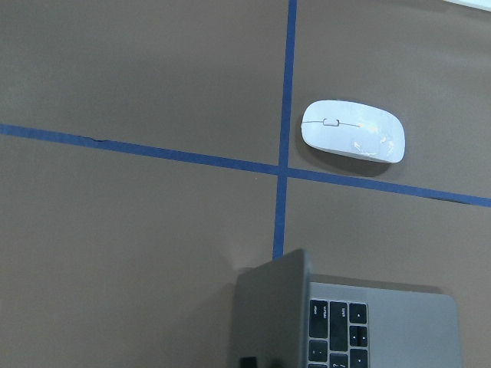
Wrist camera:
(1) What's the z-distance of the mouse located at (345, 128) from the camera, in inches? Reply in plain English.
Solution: The mouse located at (345, 128) appears at a camera distance of 14.1 inches.
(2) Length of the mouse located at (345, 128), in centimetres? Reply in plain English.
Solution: The physical length of the mouse located at (345, 128) comes to roughly 11.1 centimetres.
